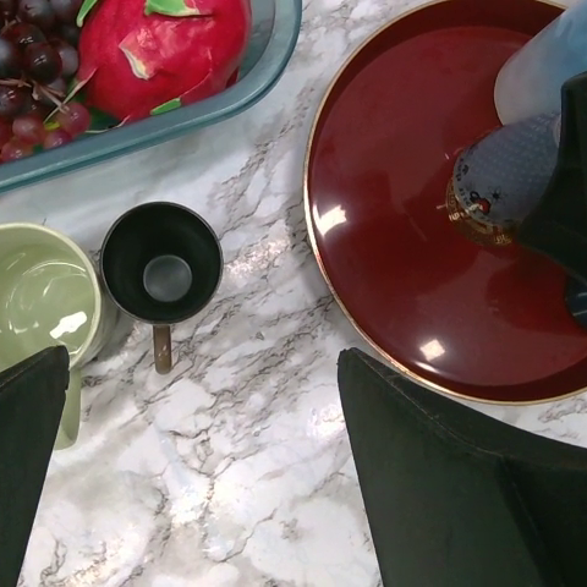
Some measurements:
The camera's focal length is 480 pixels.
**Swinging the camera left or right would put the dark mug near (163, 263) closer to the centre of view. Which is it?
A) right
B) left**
B)

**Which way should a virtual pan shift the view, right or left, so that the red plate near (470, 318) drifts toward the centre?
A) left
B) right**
B)

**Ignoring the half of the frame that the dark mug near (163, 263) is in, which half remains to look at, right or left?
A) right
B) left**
A)

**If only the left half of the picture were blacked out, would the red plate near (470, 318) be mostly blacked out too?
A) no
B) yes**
A)

